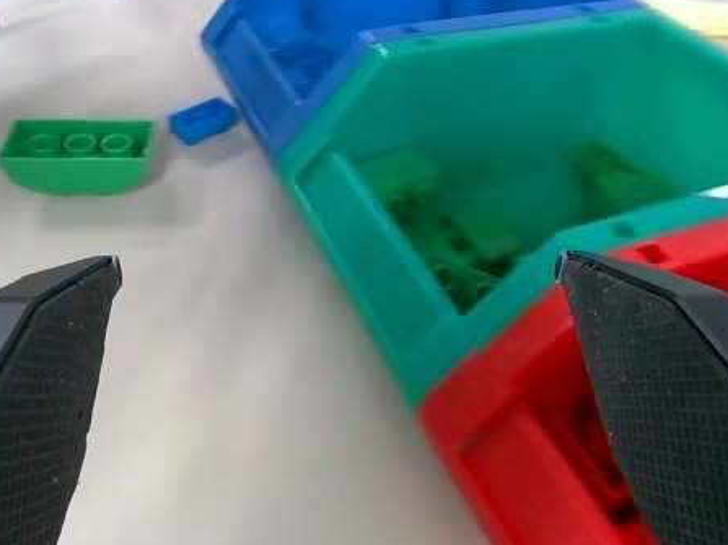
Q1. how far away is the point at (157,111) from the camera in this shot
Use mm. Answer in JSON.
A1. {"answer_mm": 328}

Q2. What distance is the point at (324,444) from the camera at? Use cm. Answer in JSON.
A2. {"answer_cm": 20.6}

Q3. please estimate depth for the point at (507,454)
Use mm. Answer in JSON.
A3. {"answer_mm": 172}

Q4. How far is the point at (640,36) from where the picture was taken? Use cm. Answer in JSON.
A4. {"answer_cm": 28.3}

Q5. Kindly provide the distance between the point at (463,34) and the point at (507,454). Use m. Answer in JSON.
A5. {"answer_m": 0.157}

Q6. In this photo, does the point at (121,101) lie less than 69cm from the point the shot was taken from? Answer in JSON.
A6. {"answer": true}

